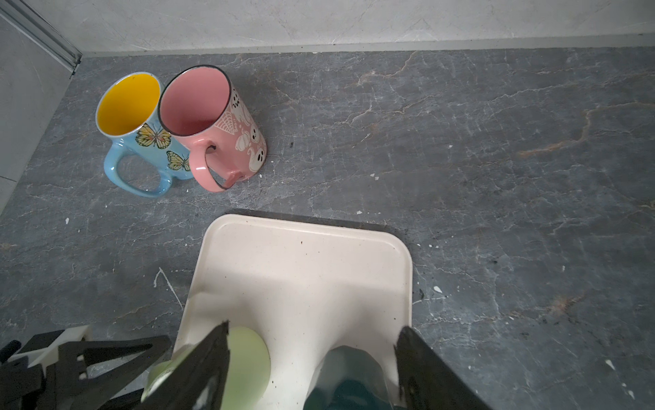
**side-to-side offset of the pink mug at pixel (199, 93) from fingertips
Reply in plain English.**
The lateral shift required before the jaws line up with the pink mug at pixel (199, 93) is 14.3 cm left.

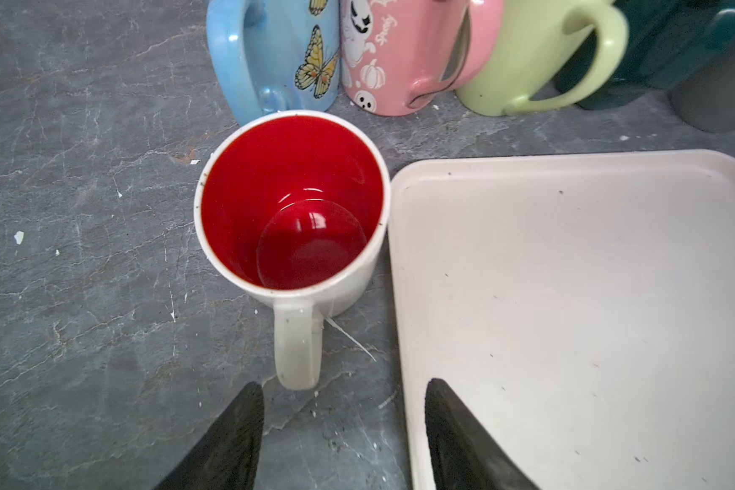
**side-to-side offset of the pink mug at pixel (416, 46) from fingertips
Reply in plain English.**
The lateral shift required before the jaws line up with the pink mug at pixel (416, 46) is 4.6 cm right.

